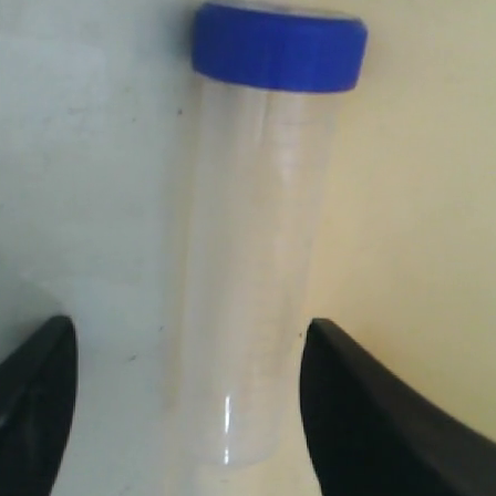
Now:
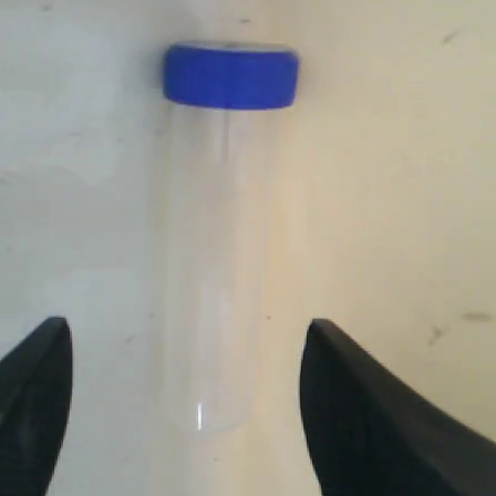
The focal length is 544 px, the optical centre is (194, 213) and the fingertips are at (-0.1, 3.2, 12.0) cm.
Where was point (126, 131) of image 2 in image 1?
[140, 109]
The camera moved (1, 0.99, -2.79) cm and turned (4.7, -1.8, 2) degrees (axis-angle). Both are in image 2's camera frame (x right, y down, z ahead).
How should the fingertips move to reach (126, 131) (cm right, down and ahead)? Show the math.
Same point in image 1: (140, 109)
Lens distortion: small
Corrected for the turn = (140, 109) rotated by (-4.7, 1.8, -2) degrees = (155, 156)
Disparity in x = 155 - 126 = 29 px
Pixels from centre = 155 - 194 = -39 px
Depth = (focal length * move right - pixels from centre * move ahead) / disparity = (544 * 1 - (-39) * (-2.79)) / 29 = (544 - 108.81) / 29 = 435.19 / 29 = 15.0 cm
Right of the camera = (x - centre x) * depth / focal length = (126 - 194) * 15.0 / 544 = -1.9 cm
Down from the camera = (y - centre y) * depth / focal length = (131 - 213) * 15.0 / 544 = -2.3 cm
Offset = (right, down, depth) - fingertips = (-1.9, -2.3, 15.0) - (-0.1, 3.2, 12.0) = (-1.8, -5.5, 3.0) cm
Is that point where the fingertips would close? no
